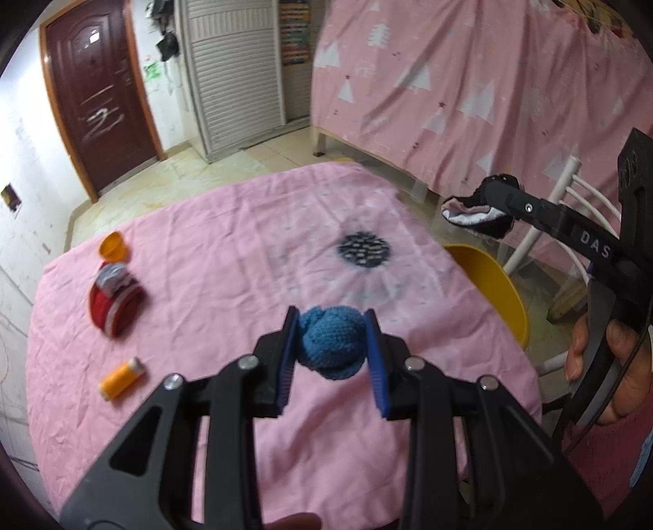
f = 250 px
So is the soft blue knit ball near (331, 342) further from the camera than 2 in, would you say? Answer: yes
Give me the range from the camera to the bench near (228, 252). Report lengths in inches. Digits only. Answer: 9.4
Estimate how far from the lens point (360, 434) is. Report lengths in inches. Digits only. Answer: 5.5
